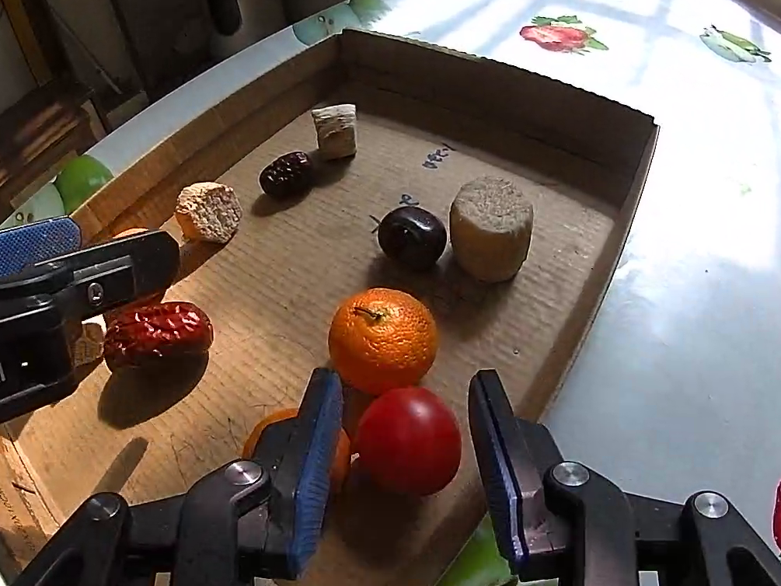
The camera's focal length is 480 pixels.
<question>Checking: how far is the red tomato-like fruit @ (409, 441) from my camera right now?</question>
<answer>11.8 cm</answer>
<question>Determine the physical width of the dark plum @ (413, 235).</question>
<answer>2.7 cm</answer>
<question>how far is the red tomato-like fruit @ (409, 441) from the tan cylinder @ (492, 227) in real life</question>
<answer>8.2 cm</answer>
